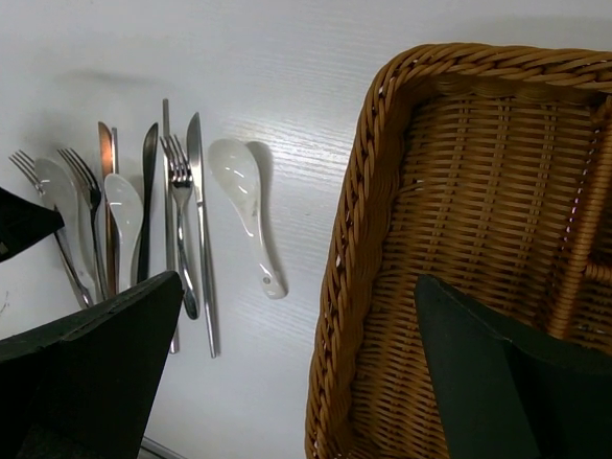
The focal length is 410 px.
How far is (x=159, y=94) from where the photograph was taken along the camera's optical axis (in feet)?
1.196

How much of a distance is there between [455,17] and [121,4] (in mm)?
293

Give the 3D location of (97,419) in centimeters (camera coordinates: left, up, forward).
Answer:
(4.8, -4.4, 9.5)

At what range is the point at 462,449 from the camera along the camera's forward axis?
0.103 m

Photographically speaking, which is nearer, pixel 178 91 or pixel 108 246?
pixel 178 91

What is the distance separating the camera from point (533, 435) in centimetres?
7.0

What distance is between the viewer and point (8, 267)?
1.554ft

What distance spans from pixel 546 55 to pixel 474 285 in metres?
0.144

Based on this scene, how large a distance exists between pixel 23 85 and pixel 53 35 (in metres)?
0.067

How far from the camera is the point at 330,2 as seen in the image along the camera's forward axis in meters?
0.297

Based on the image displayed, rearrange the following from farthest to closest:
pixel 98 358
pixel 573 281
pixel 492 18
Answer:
pixel 492 18 → pixel 573 281 → pixel 98 358

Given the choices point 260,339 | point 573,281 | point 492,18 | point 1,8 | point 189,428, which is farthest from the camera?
point 1,8

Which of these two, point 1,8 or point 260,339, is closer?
point 260,339

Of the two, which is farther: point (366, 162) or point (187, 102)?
point (187, 102)

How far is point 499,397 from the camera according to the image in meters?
0.083

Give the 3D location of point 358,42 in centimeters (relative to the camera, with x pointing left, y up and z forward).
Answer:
(-3.8, 13.4, 29.3)

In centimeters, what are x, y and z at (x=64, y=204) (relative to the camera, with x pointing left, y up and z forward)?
(25.0, 2.6, 42.4)

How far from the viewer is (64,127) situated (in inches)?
16.30

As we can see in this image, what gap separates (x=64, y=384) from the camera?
82 millimetres

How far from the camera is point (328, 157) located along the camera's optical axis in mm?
311

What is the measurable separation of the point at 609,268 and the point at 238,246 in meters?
0.257

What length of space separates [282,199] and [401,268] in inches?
4.25

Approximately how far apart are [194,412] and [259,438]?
7.1 centimetres
